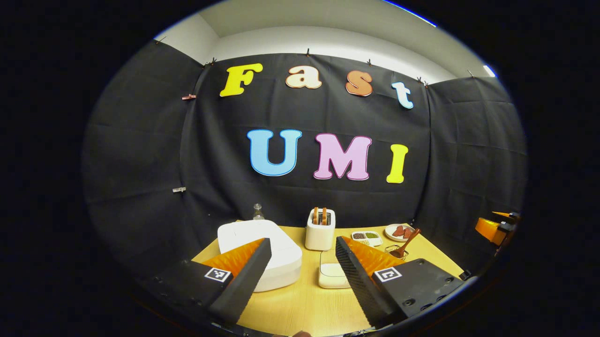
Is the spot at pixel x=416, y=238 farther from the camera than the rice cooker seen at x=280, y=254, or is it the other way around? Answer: the spot at pixel x=416, y=238
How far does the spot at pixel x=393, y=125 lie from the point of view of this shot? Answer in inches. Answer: around 29.4 in
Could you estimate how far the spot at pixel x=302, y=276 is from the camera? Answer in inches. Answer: around 17.2 in
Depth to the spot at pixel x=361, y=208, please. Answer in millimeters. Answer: around 811 mm
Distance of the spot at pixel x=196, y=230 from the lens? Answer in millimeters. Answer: around 801 mm
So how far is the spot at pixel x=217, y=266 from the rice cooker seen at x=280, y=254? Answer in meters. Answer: around 0.321 m
